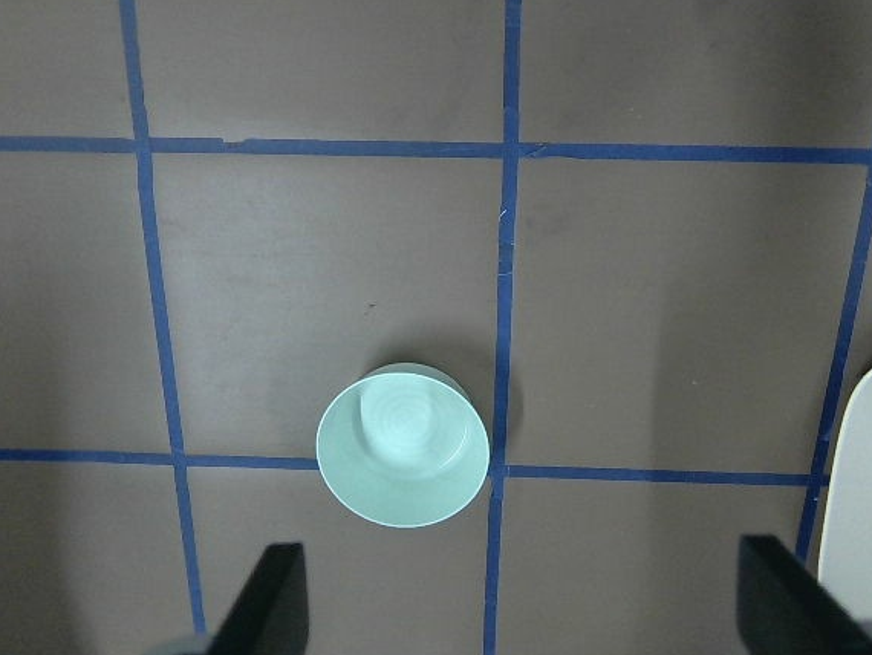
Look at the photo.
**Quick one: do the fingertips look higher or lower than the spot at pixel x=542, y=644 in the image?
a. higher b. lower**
a.

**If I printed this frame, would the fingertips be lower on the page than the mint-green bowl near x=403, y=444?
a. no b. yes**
b.

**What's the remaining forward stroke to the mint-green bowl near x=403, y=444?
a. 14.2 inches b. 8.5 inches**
a.

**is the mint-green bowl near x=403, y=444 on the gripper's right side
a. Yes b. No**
b.

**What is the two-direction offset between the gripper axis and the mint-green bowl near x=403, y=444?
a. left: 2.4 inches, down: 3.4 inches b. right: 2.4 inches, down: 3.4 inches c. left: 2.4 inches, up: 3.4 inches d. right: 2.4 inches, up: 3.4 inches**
a.

